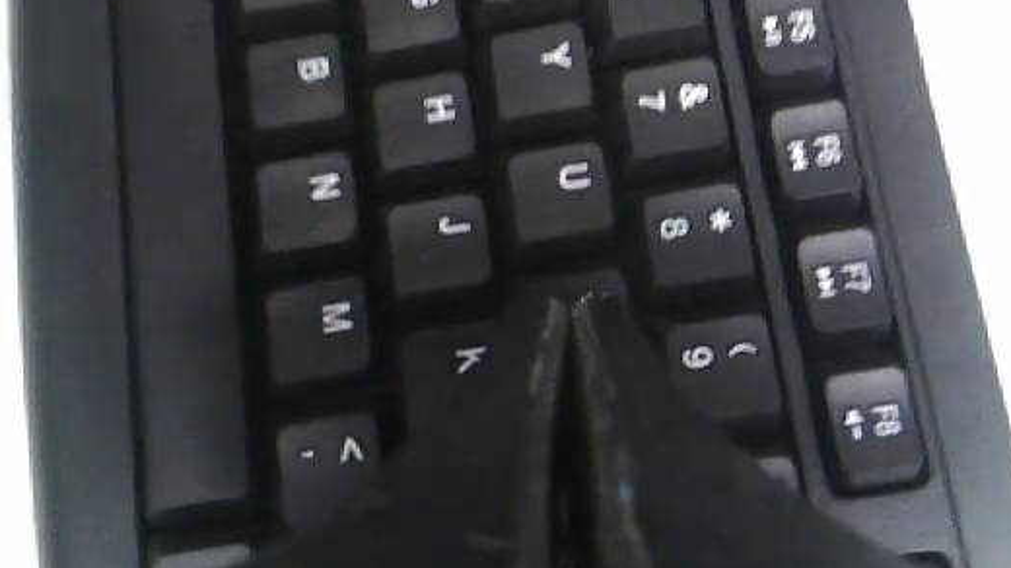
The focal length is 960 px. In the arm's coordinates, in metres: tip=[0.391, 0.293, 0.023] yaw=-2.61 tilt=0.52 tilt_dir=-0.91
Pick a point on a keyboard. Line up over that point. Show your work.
Keyboard: pixel (422, 12)
Where the gripper would land: (570, 402)
Offset right in the image ~ -0.024 m
Offset up in the image ~ 0.058 m
Image right, in the arm's axes = (cos(yaw), sin(yaw)) = (cos(-2.61), sin(-2.61)) = (-0.862, -0.507)
Image up, in the arm's axes = (-sin(yaw), cos(yaw)) = (0.507, -0.862)
Move = offset right * image right + offset up * image up = -0.024 * (-0.862, -0.507) + 0.058 * (0.507, -0.862) = (0.050, -0.038) m
Goal = tip + move = (0.391, 0.293) + (0.050, -0.038) = (0.441, 0.255) m
Distance to move = sqrt(0.050**2 + (-0.038)**2) = 0.063 m
Lined up already (within 0.02 m)? 0.063 >= 0.02, so no
